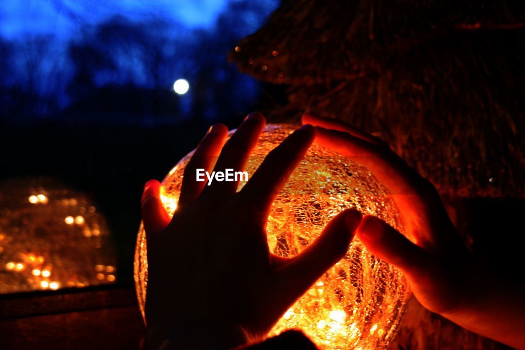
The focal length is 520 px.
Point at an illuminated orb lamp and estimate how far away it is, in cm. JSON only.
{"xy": [296, 225], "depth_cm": 36.7}
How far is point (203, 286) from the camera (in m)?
0.324
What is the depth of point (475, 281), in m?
0.416
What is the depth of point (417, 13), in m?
0.506
